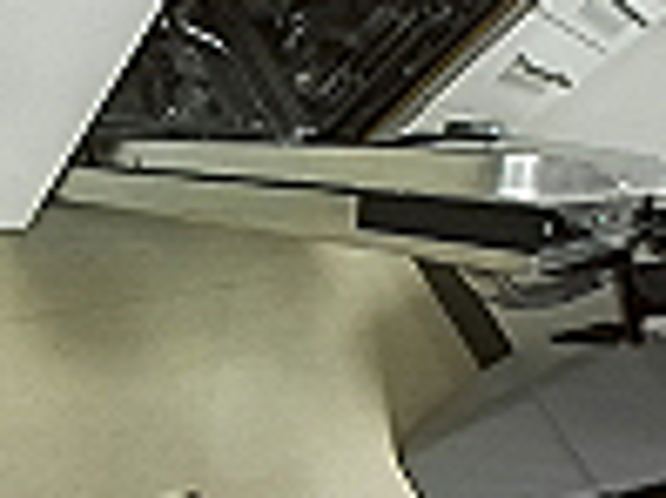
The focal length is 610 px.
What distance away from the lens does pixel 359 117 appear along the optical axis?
3.412 feet

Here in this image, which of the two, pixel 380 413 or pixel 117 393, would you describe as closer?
pixel 117 393

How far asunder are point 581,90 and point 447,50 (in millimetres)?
590

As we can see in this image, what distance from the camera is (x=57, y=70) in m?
0.627

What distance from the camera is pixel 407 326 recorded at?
5.072 feet

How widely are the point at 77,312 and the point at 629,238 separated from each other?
0.768 meters

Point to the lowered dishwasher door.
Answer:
(400,191)

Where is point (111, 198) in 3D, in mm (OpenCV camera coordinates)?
(-297, -68, 801)

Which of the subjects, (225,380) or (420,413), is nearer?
(225,380)

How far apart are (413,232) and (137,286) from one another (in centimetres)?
67.7

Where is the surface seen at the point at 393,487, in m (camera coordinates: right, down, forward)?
(0.116, 0.464, 1.186)

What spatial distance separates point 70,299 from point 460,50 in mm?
743

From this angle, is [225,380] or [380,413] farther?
[380,413]

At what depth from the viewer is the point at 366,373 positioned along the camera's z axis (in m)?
1.330

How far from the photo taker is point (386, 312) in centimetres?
151.7

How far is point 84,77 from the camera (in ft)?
2.144

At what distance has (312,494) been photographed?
104.5 centimetres

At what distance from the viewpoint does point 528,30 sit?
1.060m
